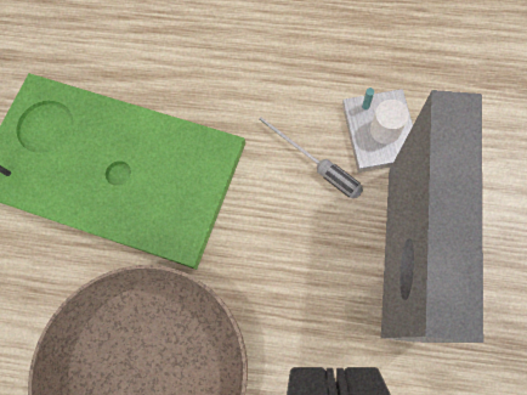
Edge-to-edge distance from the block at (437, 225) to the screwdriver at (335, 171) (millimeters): 20
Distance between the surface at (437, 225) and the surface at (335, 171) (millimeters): 137
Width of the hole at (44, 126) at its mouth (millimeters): 47
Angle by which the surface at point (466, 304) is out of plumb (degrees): 90
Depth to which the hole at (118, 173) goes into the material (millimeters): 6
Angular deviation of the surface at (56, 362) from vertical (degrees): 12
